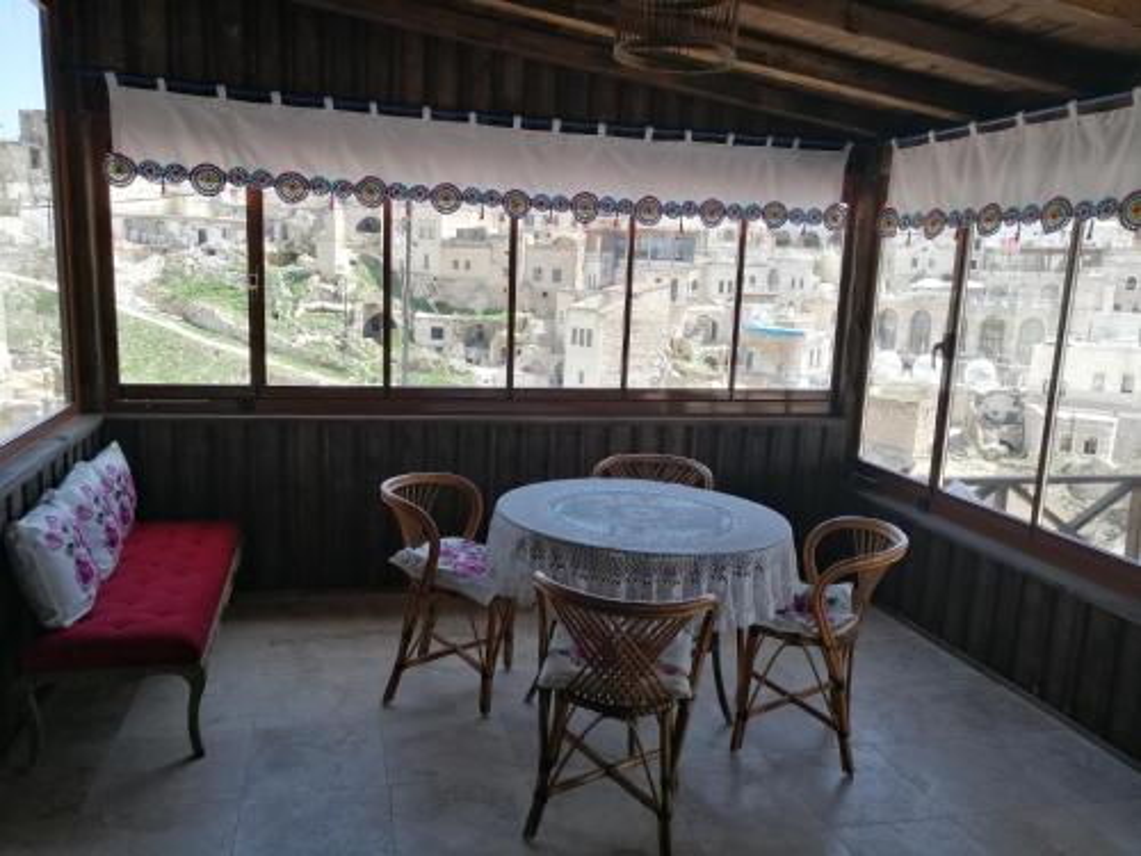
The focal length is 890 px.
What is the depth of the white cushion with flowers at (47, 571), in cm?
271.9
